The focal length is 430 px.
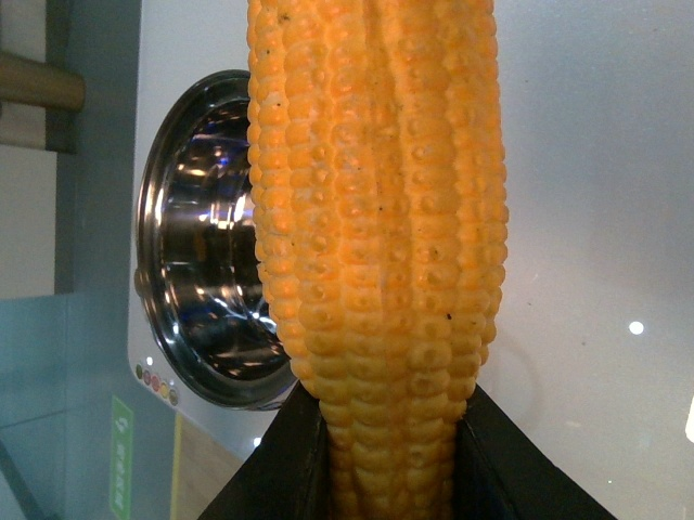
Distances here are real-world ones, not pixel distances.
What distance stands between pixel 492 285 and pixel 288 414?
4.0 cm

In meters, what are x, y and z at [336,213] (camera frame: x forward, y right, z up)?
(0.068, -0.002, 0.008)

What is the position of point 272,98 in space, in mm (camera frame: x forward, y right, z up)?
(71, -12, 28)

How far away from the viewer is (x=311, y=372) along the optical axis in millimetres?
73

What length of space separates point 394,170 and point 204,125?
1.019ft

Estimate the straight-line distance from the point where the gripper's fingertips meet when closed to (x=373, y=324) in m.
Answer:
0.035

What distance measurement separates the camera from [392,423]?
7.0 cm

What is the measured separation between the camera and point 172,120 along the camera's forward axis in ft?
1.102

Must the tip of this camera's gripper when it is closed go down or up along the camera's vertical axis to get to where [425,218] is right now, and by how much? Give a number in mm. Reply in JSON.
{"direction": "up", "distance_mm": 30}

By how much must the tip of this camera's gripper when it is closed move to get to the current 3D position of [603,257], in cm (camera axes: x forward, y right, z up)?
(18.6, 16.3, 2.8)

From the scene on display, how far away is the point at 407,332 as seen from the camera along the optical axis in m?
0.069

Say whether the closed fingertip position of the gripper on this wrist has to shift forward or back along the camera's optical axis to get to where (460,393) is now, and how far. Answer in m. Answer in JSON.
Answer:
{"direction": "back", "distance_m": 0.027}

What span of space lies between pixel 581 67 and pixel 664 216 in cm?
11.2

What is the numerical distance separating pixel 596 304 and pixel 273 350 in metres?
0.237

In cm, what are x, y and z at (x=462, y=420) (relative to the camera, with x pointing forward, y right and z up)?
(7.2, 1.9, -2.6)

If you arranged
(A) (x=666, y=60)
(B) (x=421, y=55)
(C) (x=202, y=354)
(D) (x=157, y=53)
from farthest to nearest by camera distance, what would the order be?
1. (D) (x=157, y=53)
2. (C) (x=202, y=354)
3. (A) (x=666, y=60)
4. (B) (x=421, y=55)

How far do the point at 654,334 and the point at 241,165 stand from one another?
13.52 inches

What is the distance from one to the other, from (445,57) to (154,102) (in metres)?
0.656

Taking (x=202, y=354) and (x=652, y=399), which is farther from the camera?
(x=202, y=354)

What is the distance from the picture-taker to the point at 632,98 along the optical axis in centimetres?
27.0

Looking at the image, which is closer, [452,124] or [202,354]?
[452,124]

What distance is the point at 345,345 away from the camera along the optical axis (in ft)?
0.229

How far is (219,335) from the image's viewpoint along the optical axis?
0.379 metres

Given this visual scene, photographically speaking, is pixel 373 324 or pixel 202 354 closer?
pixel 373 324

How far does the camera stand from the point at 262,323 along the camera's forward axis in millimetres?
389

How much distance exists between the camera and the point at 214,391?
325 millimetres

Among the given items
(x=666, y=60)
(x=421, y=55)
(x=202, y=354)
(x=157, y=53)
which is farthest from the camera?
(x=157, y=53)
